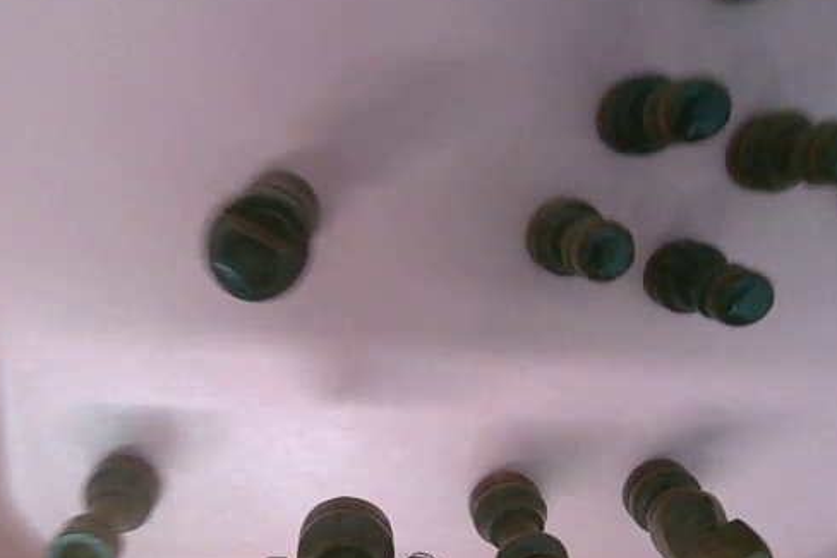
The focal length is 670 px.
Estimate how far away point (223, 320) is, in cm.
14.7
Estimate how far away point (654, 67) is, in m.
0.133
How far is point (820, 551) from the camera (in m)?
0.166
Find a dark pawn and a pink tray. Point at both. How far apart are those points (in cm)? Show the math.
Dark pawn: pixel (690, 277), depth ≈ 13.2 cm
Pink tray: pixel (79, 97), depth ≈ 13.2 cm
Offset across the image ≈ 12.6 cm
Depth offset = 13.2 - 13.2 = 0.0 cm
Straight-line distance = √(offset across the image² + depth offset²) = √(12.6² + 0.0²) = 12.6 cm
